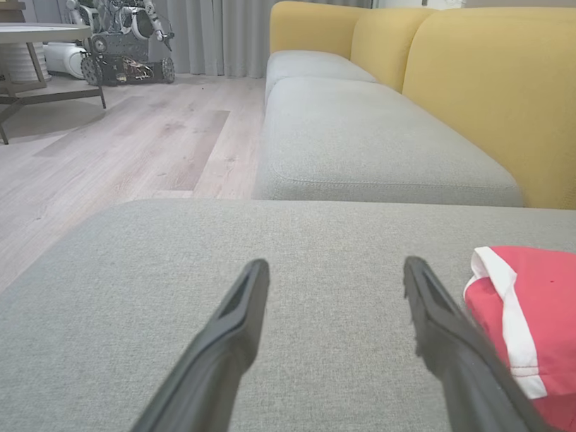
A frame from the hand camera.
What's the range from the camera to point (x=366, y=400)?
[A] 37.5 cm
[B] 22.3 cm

B

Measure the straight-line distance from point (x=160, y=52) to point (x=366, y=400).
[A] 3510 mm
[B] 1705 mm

A

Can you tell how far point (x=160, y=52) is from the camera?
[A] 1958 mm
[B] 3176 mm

B

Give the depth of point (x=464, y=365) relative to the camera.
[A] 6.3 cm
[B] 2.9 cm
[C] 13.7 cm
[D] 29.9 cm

A

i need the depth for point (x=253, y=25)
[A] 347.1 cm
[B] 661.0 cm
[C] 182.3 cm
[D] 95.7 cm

A

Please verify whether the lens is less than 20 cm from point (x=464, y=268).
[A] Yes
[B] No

B

